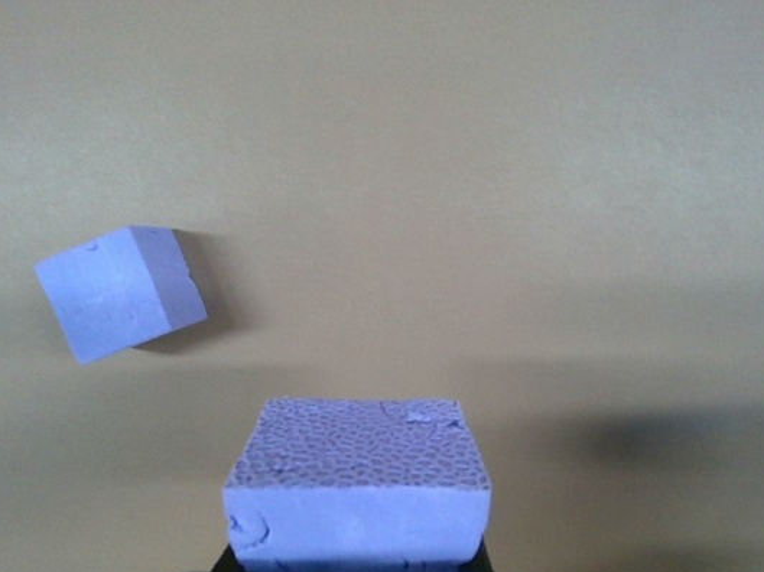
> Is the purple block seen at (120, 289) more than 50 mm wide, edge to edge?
yes
